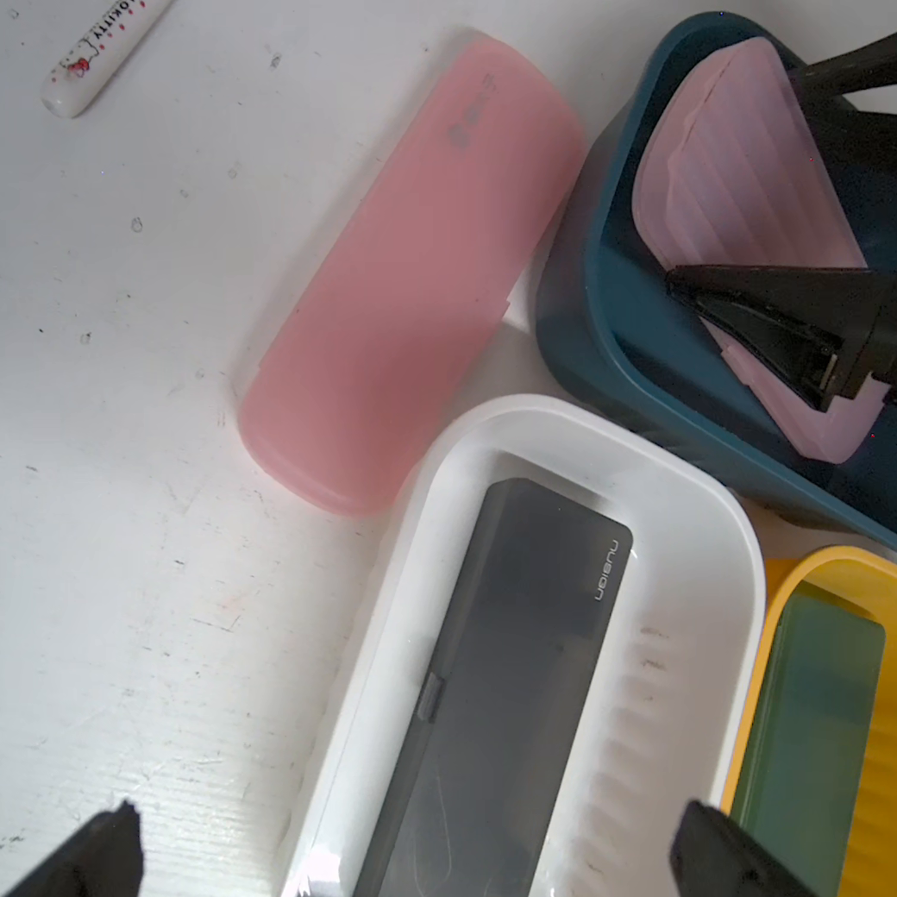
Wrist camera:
length (the pink case at (387, 331)): 21.6 cm.
the pink case at (387, 331) est. width: 7.7 cm.
the pink case at (387, 331) depth: 25.0 cm.
